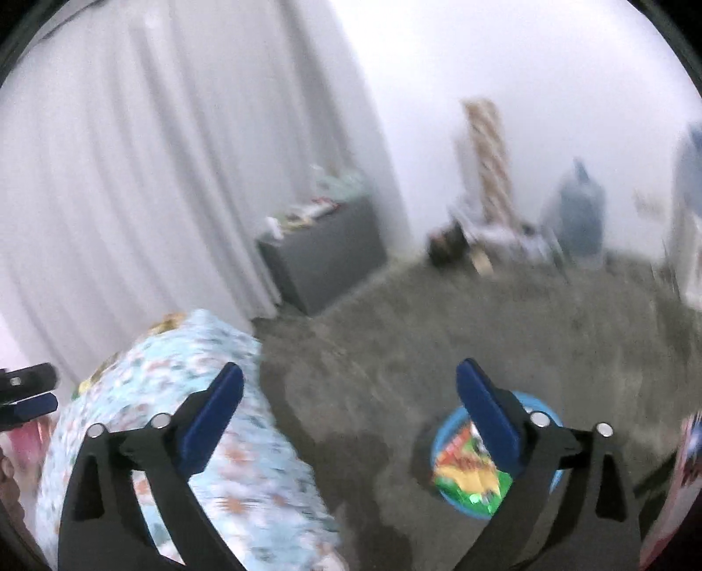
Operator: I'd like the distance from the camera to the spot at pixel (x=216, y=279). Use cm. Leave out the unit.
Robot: 116
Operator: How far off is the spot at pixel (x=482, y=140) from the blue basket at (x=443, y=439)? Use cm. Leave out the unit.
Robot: 133
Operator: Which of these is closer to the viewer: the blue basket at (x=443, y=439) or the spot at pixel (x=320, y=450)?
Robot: blue basket at (x=443, y=439)
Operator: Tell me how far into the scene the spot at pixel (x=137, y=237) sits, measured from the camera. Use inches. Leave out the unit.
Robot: 37
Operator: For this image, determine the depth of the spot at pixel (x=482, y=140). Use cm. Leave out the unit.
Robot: 109
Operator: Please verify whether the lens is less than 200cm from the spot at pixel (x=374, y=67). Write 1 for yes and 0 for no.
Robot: 1
